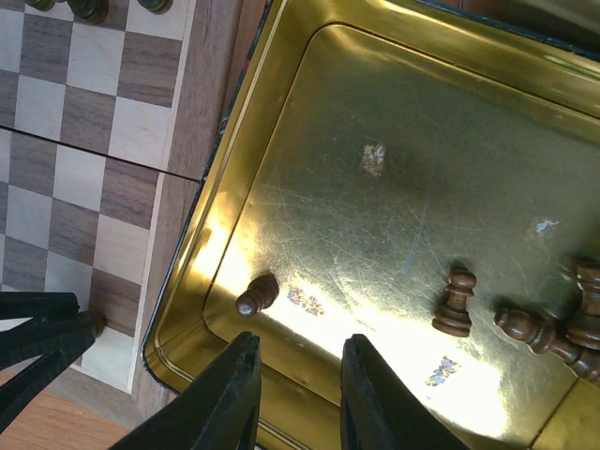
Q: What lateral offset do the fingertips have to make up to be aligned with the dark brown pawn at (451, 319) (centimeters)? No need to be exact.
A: right by 6 cm
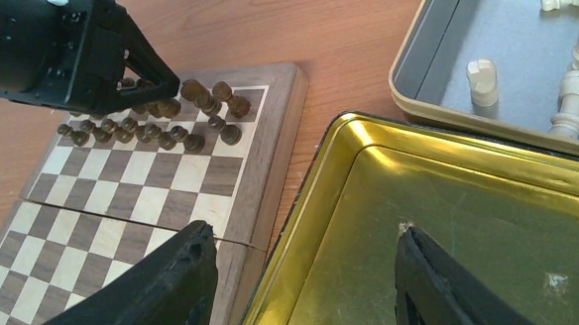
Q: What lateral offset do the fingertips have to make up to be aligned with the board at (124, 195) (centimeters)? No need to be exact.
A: left by 15 cm
